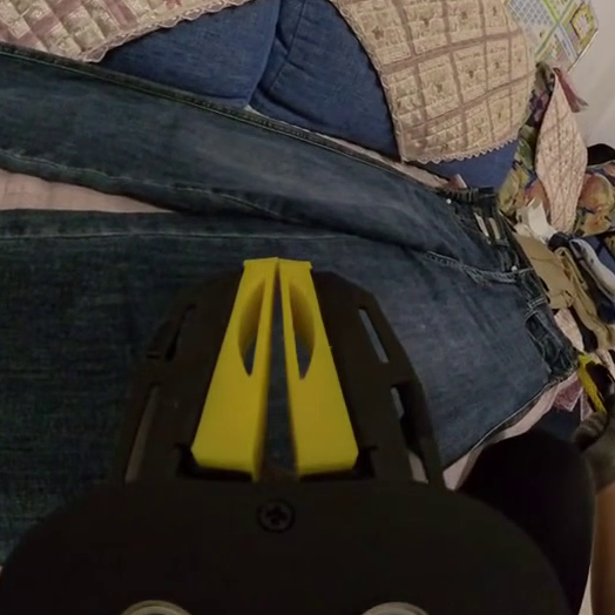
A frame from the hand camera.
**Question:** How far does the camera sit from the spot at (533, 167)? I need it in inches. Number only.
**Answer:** 66.7

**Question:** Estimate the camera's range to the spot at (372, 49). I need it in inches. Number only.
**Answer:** 31.2

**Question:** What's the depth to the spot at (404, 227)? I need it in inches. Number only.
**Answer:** 29.2

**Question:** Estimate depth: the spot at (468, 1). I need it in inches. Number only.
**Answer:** 31.9

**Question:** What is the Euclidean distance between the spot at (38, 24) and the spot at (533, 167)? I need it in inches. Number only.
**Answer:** 95.5

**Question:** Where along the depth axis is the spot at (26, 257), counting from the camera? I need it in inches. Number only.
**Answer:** 11.6

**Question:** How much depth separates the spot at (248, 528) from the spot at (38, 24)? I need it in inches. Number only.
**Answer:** 12.1

